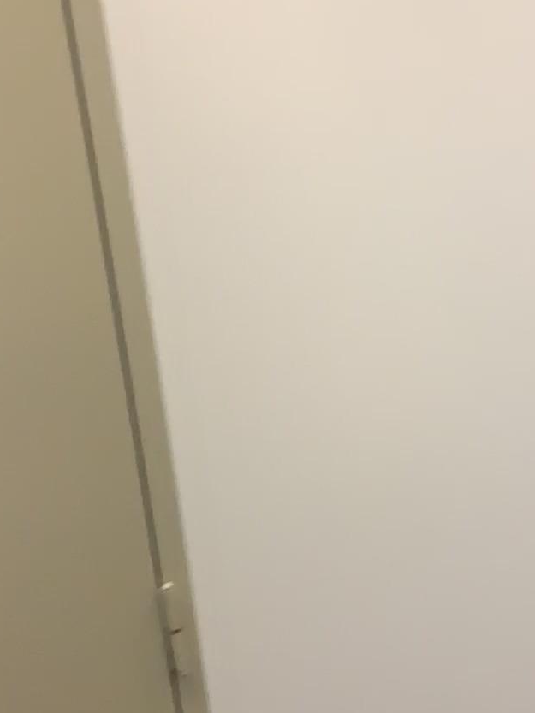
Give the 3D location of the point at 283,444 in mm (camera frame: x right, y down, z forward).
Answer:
(23, 124, 1942)

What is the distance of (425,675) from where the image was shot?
2150mm

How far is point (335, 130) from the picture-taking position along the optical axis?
1.93m

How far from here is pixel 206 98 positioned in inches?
70.8

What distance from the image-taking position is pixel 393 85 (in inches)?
78.0

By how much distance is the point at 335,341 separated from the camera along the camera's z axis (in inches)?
77.7

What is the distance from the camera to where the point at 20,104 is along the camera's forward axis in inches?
44.6

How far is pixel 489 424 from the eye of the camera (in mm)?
2168

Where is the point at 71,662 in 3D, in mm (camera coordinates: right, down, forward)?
(-170, 267, 1222)

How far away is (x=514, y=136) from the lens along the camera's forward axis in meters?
2.13

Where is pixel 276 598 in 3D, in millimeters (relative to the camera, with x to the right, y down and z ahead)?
(15, 346, 1971)

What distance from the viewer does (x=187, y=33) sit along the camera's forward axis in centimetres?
177

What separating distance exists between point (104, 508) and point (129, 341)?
147 millimetres
